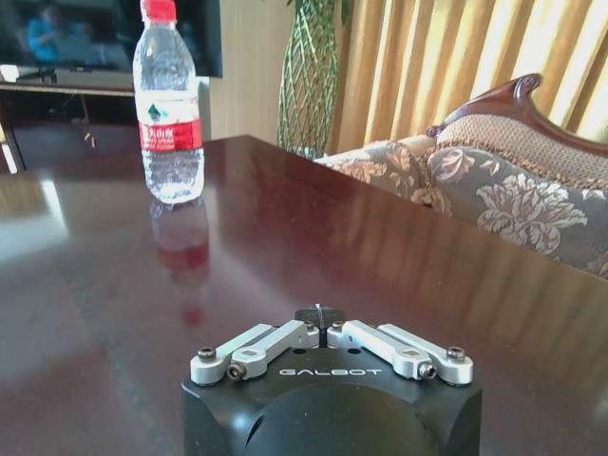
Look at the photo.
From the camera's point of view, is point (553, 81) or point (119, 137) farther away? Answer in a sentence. Looking at point (119, 137) and point (553, 81), the one further back is point (119, 137).
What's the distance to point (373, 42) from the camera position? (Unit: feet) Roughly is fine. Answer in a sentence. The z-distance from the camera to point (373, 42) is 8 ft.
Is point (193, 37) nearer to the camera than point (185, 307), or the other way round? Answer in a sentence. The nearer to the camera, of point (185, 307) and point (193, 37), is point (185, 307).
